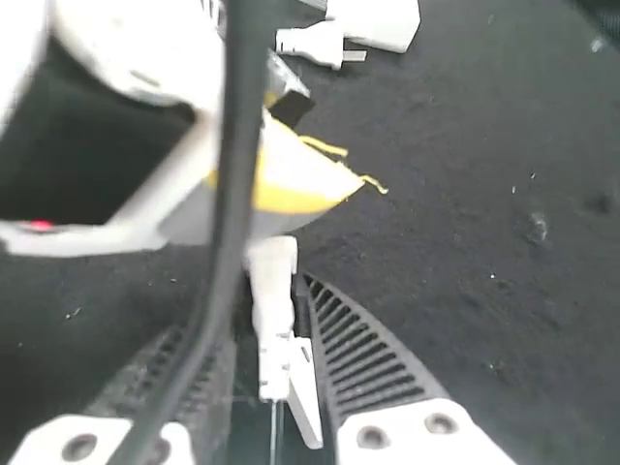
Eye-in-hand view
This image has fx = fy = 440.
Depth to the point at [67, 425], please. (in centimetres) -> 7.4 centimetres
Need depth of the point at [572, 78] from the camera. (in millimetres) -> 321 millimetres
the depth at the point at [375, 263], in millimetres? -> 208 millimetres
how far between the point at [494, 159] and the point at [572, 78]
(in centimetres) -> 12.2 centimetres
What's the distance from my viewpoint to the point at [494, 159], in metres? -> 0.262 metres
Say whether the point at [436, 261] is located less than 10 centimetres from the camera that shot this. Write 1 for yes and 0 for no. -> 0
